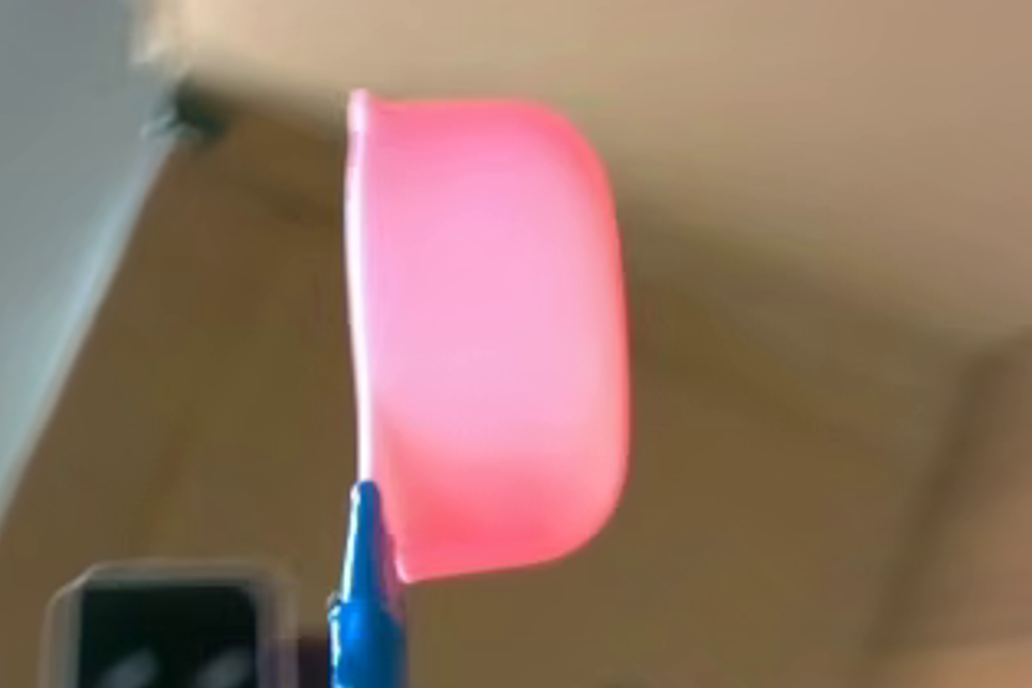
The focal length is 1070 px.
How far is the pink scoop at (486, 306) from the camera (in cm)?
12.9
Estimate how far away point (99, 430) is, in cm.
93.2
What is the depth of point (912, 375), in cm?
92.3
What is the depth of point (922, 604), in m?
0.822
